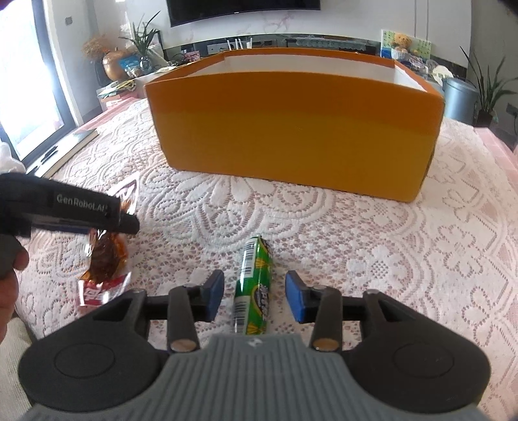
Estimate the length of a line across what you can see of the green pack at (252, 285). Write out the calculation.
Physical size ≈ 2.2 cm
Edge pixels: (236, 284), (269, 286)
Size in the image = √((269 - 236)² + (286 - 284)²) = 33 px
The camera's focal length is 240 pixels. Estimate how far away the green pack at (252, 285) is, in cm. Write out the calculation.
Distance = focal length · physical size / size in the image = 240 · 2.2 / 33 = 16.0 cm
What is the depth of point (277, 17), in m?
1.32
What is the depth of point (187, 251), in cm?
20.2
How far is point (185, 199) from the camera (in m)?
0.25
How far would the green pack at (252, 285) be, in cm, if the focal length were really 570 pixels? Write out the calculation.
Distance = focal length · physical size / size in the image = 570 · 2.2 / 33 = 38.0 cm
